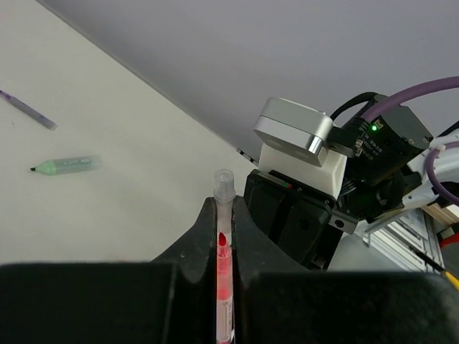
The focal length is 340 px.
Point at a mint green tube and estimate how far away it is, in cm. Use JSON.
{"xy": [61, 166], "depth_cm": 50.2}
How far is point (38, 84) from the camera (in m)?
0.584
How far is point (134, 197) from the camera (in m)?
0.552
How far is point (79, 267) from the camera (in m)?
0.035
